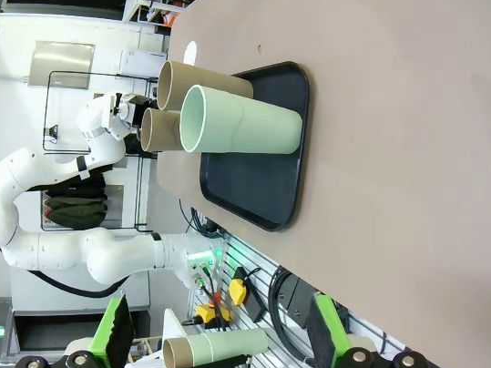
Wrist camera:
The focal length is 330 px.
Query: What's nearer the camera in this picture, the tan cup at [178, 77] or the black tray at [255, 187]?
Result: The tan cup
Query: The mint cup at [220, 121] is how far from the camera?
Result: Roughly 38.2 centimetres
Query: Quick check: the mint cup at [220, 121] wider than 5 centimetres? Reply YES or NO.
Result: YES
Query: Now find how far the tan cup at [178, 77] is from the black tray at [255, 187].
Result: Roughly 22.6 centimetres
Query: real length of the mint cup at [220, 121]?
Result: Roughly 17.0 centimetres
